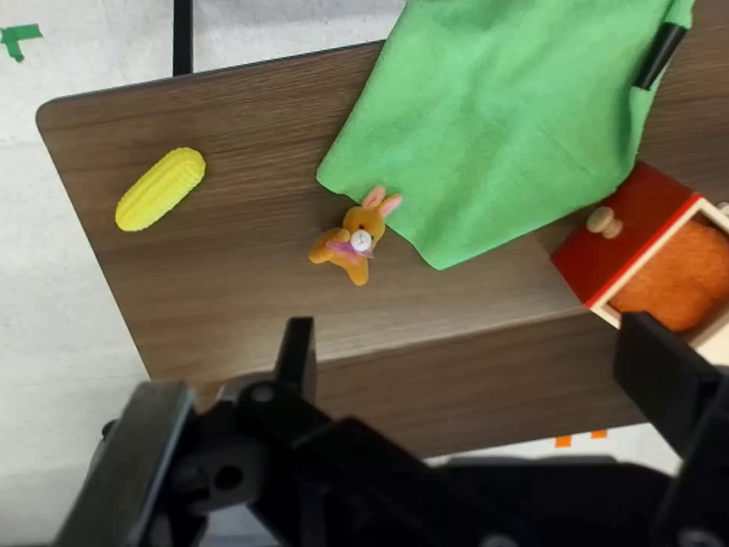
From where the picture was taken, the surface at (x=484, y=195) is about 18.2 inches away.
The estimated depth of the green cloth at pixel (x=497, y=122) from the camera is 17.2 inches.
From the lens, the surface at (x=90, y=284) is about 51.0 inches away.
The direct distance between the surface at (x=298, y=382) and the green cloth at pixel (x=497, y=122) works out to 14.4 inches.
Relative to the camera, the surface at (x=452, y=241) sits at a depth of 19.0 inches.
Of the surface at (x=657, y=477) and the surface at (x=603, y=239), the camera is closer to the surface at (x=657, y=477).
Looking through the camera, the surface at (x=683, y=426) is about 5.1 inches away.
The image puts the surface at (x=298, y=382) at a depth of 4.9 inches.
